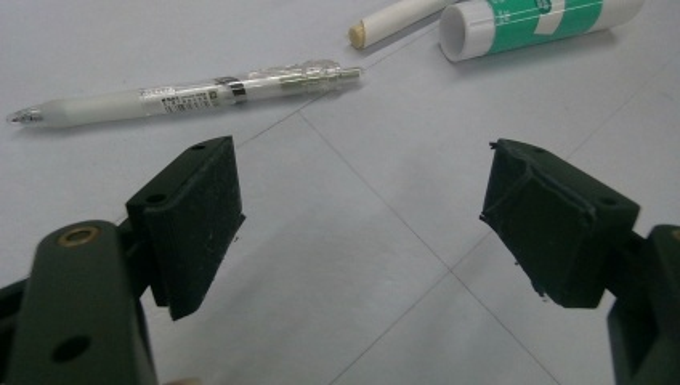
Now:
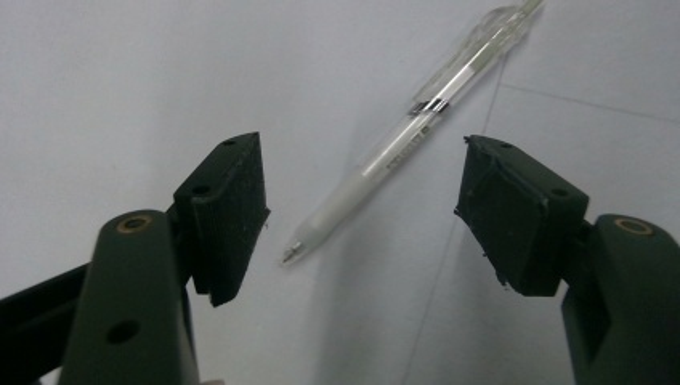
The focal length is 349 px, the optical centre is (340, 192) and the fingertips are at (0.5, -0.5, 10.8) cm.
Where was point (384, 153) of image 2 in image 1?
[170, 93]
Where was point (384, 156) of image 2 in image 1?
[168, 94]
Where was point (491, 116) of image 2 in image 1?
[274, 127]
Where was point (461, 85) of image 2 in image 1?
[263, 86]
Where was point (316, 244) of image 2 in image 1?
[59, 127]
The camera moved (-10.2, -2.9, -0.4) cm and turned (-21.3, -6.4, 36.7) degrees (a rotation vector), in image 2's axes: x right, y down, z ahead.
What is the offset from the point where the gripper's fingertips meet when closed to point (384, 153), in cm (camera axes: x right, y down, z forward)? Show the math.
In image 1: (170, 93)
Lens distortion: small
With the camera's turn undone = (170, 93) rotated by (21.3, 6.4, -36.7) degrees = (129, 79)
Shift in x = 129 - 384 = -255 px
Pixels from centre = 129 - 340 = -211 px
Depth = (focal length * move right - pixels from centre * move ahead) / shift = (349 * (-10.2) - (-211) * (-0.4)) / (-255) = (-3559.8 - 84.4) / (-255) = -3644.2 / (-255) = 14.3 cm
Right of the camera = (x - centre x) * depth / focal length = (384 - 340) * 14.3 / 349 = 1.8 cm
Down from the camera = (y - centre y) * depth / focal length = (153 - 192) * 14.3 / 349 = -1.6 cm
Offset = (right, down, depth) - fingertips = (1.8, -1.6, 14.3) - (0.5, -0.5, 10.8) = (1.3, -1.1, 3.5) cm
Between the fingers? no
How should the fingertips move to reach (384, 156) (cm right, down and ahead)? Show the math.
In image 1: (168, 94)
Lens distortion: small
With the camera's turn undone = (168, 94) rotated by (21.3, 6.4, -36.7) degrees = (129, 81)
Shift in x = 129 - 384 = -255 px
Pixels from centre = 129 - 340 = -211 px
Depth = (focal length * move right - pixels from centre * move ahead) / shift = (349 * (-10.2) - (-211) * (-0.4)) / (-255) = (-3559.8 - 84.4) / (-255) = -3644.2 / (-255) = 14.3 cm
Right of the camera = (x - centre x) * depth / focal length = (384 - 340) * 14.3 / 349 = 1.8 cm
Down from the camera = (y - centre y) * depth / focal length = (156 - 192) * 14.3 / 349 = -1.5 cm
Offset = (right, down, depth) - fingertips = (1.8, -1.5, 14.3) - (0.5, -0.5, 10.8) = (1.3, -1.0, 3.5) cm
Between the fingers? no
